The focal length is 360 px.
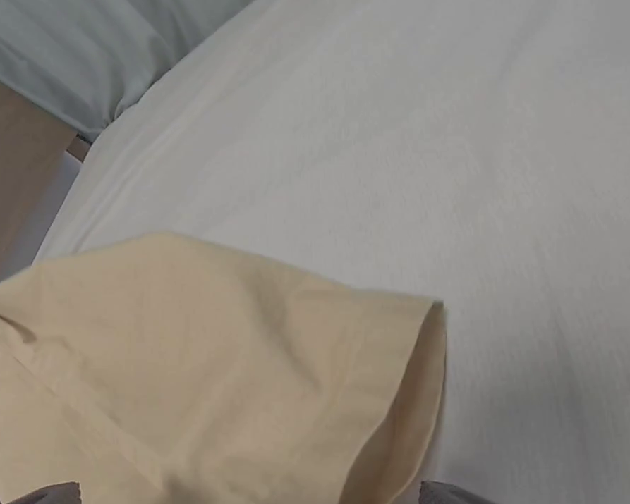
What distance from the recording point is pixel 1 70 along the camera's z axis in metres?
0.97

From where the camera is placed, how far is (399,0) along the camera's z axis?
0.38 metres

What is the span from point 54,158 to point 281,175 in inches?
48.54

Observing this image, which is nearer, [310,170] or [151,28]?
[310,170]

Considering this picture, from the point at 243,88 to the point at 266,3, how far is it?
19.74 inches

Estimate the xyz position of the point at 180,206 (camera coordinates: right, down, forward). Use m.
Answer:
(-0.150, -0.055, 0.400)

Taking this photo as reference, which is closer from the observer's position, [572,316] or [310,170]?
[572,316]

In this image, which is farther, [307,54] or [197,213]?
[307,54]

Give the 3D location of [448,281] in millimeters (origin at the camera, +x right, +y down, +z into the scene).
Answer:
(63, 13, 171)

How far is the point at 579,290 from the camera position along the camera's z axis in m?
0.13

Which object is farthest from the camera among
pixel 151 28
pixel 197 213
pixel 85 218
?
pixel 151 28

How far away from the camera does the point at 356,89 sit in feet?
1.04

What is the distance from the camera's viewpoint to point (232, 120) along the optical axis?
0.45 m

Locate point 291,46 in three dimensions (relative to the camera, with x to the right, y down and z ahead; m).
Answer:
(-0.024, -0.287, 0.485)

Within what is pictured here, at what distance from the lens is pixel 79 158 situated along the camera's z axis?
1239mm

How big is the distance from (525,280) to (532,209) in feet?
0.12

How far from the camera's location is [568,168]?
16.4cm

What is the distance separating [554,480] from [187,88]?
2.820 ft

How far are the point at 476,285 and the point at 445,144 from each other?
9.8 centimetres

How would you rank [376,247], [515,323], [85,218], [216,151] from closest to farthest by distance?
1. [515,323]
2. [376,247]
3. [216,151]
4. [85,218]

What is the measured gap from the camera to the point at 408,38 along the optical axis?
318 mm

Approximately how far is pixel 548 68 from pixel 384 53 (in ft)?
0.52

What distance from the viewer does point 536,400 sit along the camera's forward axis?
122mm
